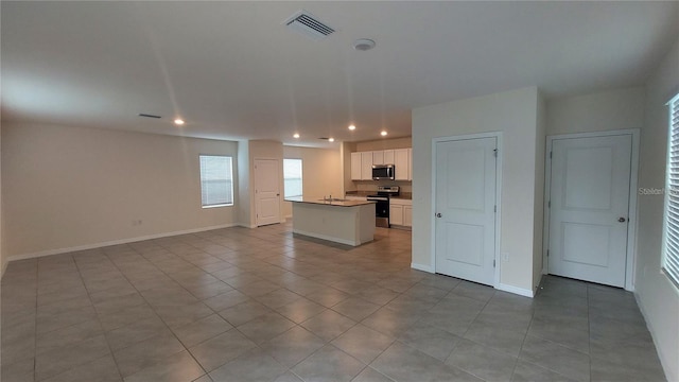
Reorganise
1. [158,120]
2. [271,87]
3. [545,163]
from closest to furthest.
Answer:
[271,87]
[545,163]
[158,120]

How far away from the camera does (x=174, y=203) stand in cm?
729

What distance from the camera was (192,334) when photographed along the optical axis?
9.16 feet

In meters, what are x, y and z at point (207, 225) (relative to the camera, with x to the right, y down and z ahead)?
(-3.58, 0.93, 7.98)

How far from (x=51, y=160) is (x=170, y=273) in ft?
11.6

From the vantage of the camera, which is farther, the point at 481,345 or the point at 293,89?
the point at 293,89

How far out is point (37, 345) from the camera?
2.64 metres

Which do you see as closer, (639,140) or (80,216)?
(639,140)

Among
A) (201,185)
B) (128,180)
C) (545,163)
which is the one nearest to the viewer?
(545,163)

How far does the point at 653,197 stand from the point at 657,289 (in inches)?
34.9

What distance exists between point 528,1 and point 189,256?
19.2 feet

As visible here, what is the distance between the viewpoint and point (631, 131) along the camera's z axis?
3.59 meters

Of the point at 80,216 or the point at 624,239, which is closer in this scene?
the point at 624,239

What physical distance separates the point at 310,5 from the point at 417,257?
377 centimetres

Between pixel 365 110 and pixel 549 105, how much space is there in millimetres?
2560

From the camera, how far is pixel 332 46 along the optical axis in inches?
91.2

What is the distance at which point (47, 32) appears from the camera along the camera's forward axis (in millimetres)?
2072

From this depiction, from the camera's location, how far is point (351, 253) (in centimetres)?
555

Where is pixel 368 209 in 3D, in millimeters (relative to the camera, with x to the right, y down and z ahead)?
(640, 407, 6461)

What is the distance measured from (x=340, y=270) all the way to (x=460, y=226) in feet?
6.23

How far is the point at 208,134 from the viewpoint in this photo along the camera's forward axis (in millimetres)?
6926

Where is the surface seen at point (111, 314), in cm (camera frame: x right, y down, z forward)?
(-248, 135, 321)

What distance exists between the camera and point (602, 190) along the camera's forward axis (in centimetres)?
380
